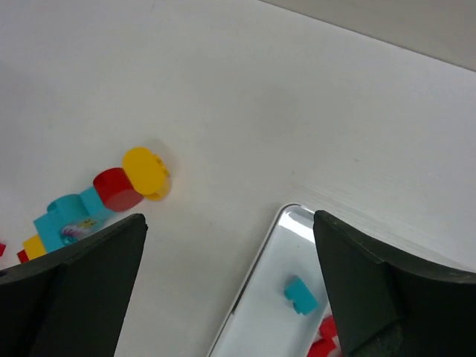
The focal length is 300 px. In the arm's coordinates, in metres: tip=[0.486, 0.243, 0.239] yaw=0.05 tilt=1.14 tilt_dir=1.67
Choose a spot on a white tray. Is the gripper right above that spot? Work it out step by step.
White tray: at (262, 326)
Spot straight below the gripper: (258, 242)
Offset right in the picture ≈ 0.000 m
Offset up in the picture ≈ -0.092 m
Picture right, in the arm's axes = (cos(yaw), sin(yaw)) = (cos(0.05), sin(0.05)) = (0.999, 0.050)
Picture up, in the arm's axes = (-sin(yaw), cos(yaw)) = (-0.050, 0.999)
Move = offset right × picture right + offset up × picture up = 0.000 × (0.999, 0.050) + (-0.092) × (-0.050, 0.999) = (0.005, -0.092) m
Target = tip + move = (0.486, 0.243) + (0.005, -0.092) = (0.491, 0.151) m
Distance to move = √(0.005² + (-0.092)²) = 0.092 m
Lined up (within 0.02 m)? 0.092 ≥ 0.02, so no
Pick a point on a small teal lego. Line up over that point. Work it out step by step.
Small teal lego: at (296, 291)
Spot straight below the gripper: (258, 242)
Offset right in the picture ≈ 0.038 m
Offset up in the picture ≈ -0.052 m
Picture right, in the arm's axes = (cos(yaw), sin(yaw)) = (cos(0.05), sin(0.05)) = (0.999, 0.050)
Picture up, in the arm's axes = (-sin(yaw), cos(yaw)) = (-0.050, 0.999)
Move = offset right × picture right + offset up × picture up = 0.038 × (0.999, 0.050) + (-0.052) × (-0.050, 0.999) = (0.041, -0.050) m
Target = tip + move = (0.486, 0.243) + (0.041, -0.050) = (0.527, 0.193) m
Distance to move = √(0.041² + (-0.050)²) = 0.065 m
Lined up before moving (within 0.02 m)? 0.065 ≥ 0.02, so no
